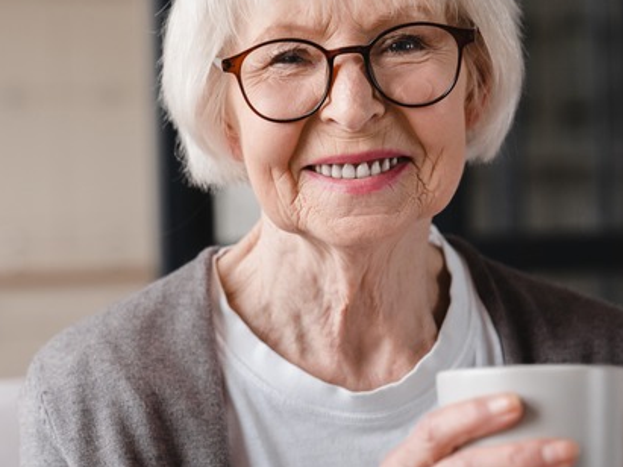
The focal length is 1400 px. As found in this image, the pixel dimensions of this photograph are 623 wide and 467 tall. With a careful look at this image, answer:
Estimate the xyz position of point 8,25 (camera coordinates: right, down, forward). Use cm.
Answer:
(-146, -100, 664)

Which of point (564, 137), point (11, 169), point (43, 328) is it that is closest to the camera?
point (564, 137)

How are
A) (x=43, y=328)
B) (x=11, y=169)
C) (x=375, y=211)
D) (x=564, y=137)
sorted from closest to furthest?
(x=375, y=211) → (x=564, y=137) → (x=43, y=328) → (x=11, y=169)

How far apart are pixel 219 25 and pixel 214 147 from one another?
12 cm

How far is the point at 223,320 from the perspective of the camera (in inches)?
41.1

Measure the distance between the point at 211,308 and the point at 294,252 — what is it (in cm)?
7

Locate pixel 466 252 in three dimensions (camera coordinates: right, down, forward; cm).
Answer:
(12, 2, 114)

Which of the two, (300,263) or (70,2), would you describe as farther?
(70,2)

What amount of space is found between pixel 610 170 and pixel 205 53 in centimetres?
204

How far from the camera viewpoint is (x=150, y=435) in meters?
0.96

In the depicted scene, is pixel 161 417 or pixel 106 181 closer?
pixel 161 417

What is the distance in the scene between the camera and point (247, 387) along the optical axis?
1011mm

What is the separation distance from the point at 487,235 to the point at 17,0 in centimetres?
443

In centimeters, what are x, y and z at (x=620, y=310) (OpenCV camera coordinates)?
(24, 6, 111)

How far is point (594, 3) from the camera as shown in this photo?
2868 mm

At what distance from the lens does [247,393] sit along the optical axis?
3.31 feet

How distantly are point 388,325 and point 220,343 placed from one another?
0.41 feet

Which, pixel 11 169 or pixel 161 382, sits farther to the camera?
pixel 11 169

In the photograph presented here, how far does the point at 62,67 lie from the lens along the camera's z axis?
666cm

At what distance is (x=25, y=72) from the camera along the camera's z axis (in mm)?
6615

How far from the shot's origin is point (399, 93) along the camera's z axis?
3.00ft

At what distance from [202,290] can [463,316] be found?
202mm

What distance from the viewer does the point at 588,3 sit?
113 inches
